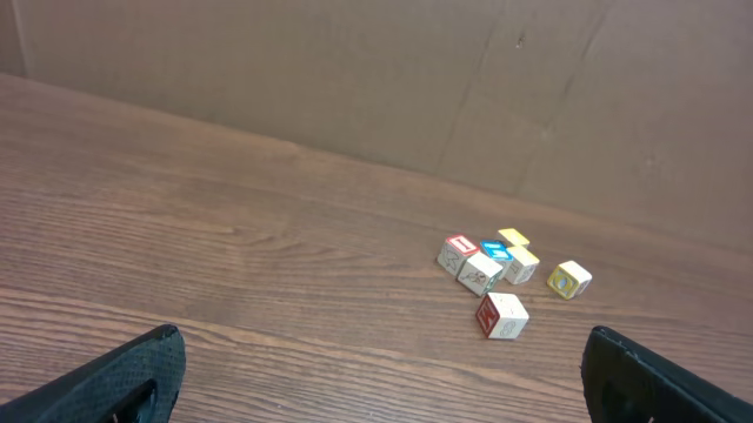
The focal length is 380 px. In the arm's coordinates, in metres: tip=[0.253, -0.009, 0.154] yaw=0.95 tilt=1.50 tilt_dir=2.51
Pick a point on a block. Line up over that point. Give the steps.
Block: at (500, 315)
Where the gripper would land: below the image
Offset right in the image ≈ 0.150 m
Offset up in the image ≈ 0.179 m
Image right, in the arm's axes = (cos(yaw), sin(yaw)) = (cos(0.95), sin(0.95)) = (0.582, 0.813)
Image up, in the arm's axes = (-sin(yaw), cos(yaw)) = (-0.813, 0.582)
Move = offset right × image right + offset up × image up = 0.150 × (0.582, 0.813) + 0.179 × (-0.813, 0.582) = (-0.058, 0.226) m
New position = tip + move = (0.253, -0.009) + (-0.058, 0.226) = (0.195, 0.217) m
Distance to move = √((-0.058)² + 0.226²) = 0.233 m
Lined up before moving (within 0.02 m)? 0.233 ≥ 0.02, so no
